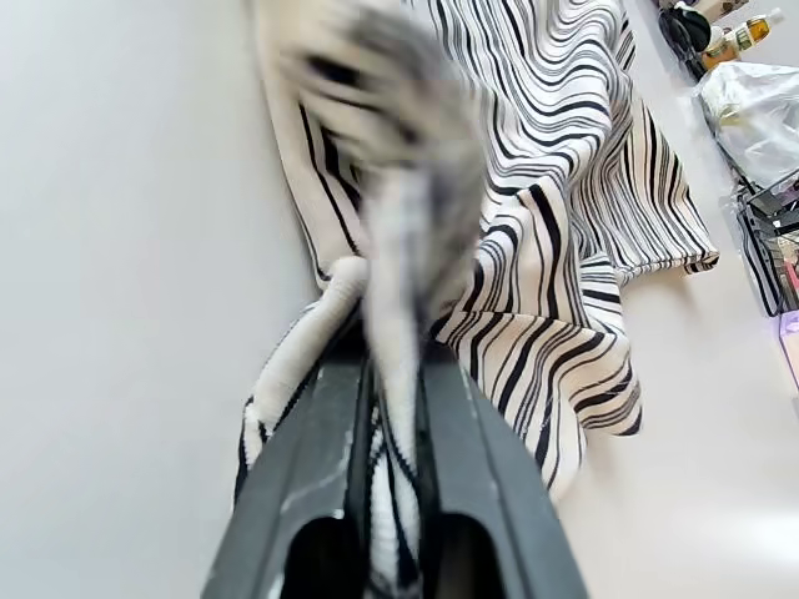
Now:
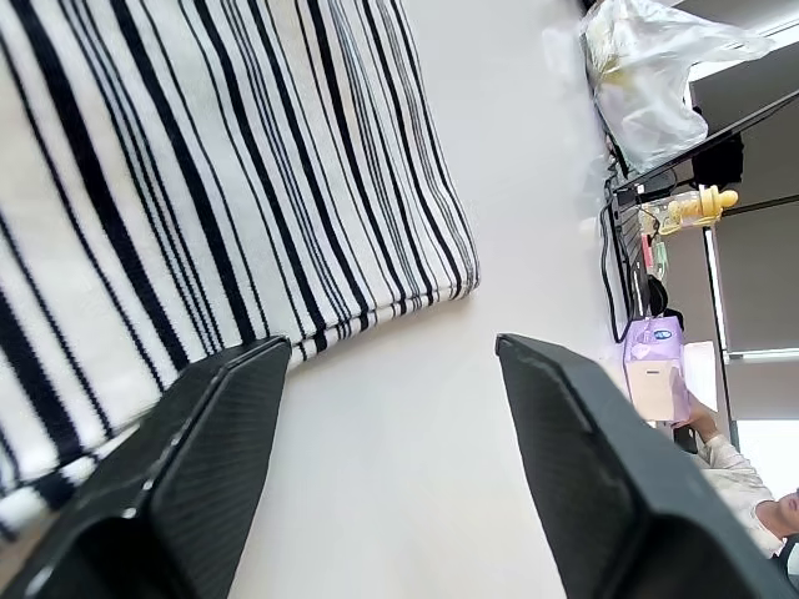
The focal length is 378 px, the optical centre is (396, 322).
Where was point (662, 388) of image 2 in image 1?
out of view
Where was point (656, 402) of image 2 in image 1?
out of view
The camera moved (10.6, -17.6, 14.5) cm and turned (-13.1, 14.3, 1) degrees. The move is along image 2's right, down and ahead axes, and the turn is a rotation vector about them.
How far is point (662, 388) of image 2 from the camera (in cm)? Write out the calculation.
Same point in image 1: out of view, so can't triangulate
Depth ≈ 49.9 cm
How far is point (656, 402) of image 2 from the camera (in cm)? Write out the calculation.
Same point in image 1: out of view, so can't triangulate
Depth ≈ 50.7 cm
